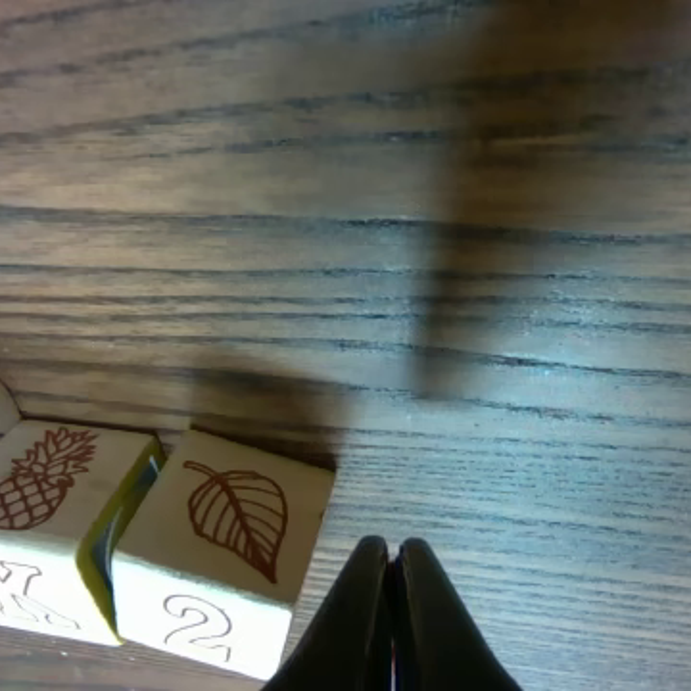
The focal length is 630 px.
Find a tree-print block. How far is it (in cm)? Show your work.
Position in the image: (214, 549)
Opposite edges: (130, 525), (301, 577)
Size in the image = √((301 − 130)² + (577 − 525)²) = 179 px
True size ≈ 2.9 cm
Distance from the camera = focal length × true size ÷ size in the image = 630 × 2.9 ÷ 179 = 10.2 cm
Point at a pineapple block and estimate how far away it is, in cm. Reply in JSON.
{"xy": [22, 530], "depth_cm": 10.4}
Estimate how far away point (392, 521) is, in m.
0.13
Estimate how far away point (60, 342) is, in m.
0.11
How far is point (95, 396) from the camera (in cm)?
12.1
